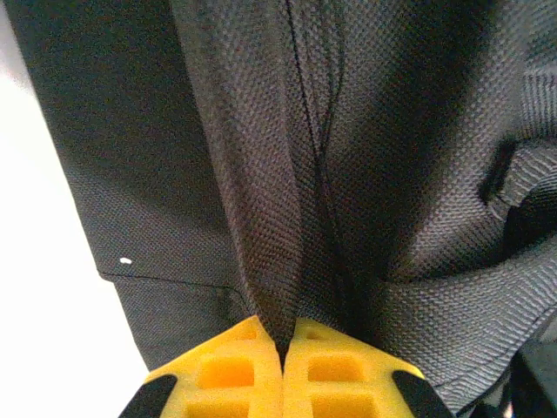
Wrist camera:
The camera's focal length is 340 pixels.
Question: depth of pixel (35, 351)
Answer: 5.6 inches.

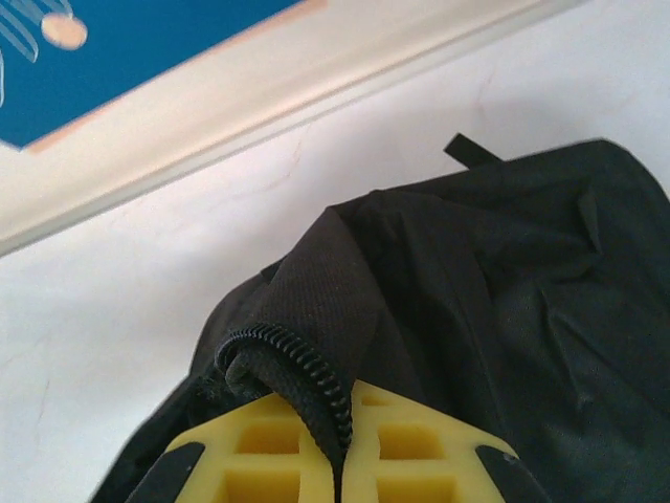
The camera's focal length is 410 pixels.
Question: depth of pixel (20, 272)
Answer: 25.6 inches.

